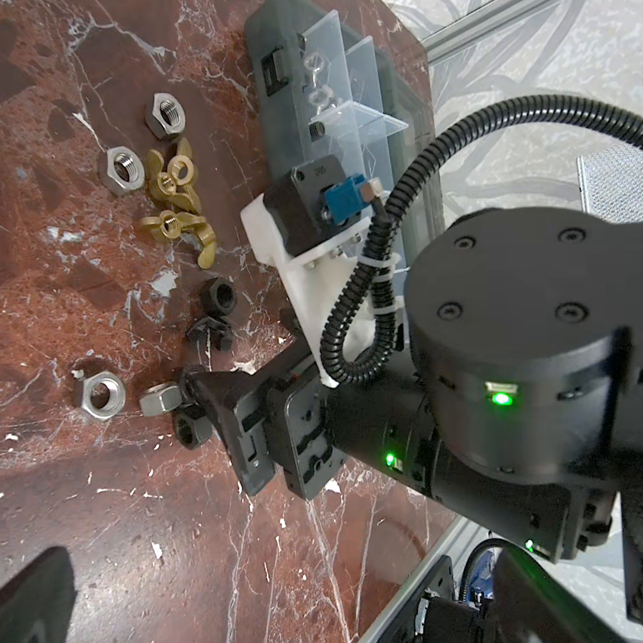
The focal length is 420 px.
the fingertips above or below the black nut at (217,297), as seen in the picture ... below
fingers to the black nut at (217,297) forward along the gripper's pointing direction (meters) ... 0.22
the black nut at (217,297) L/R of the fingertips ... left
